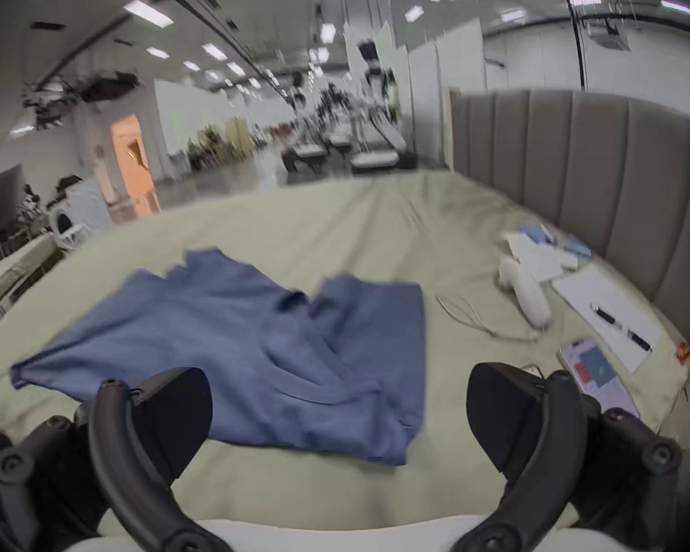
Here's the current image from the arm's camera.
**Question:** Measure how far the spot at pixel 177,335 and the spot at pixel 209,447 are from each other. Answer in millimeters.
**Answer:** 190 millimeters.

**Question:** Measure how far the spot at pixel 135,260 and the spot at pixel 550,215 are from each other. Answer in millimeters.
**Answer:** 1227 millimeters.

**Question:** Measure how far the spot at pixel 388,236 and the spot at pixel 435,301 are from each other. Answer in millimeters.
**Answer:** 239 millimeters.

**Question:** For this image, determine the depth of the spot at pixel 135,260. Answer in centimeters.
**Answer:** 60.9 centimeters.

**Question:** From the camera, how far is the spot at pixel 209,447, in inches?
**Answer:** 7.8 inches.

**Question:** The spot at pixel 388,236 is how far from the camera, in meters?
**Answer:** 0.561 meters.

